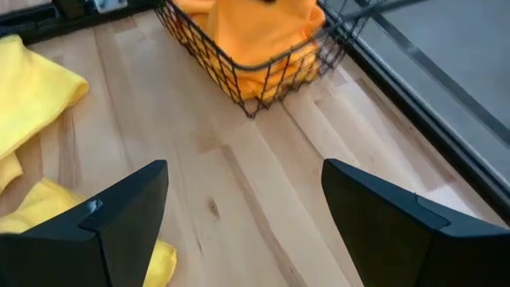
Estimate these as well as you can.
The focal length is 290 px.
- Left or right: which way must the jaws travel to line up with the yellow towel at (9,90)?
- Left
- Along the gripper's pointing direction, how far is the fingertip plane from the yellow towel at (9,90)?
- 10.9 inches
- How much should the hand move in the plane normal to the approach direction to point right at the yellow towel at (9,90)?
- 11.8 inches to the left, 1.3 inches down
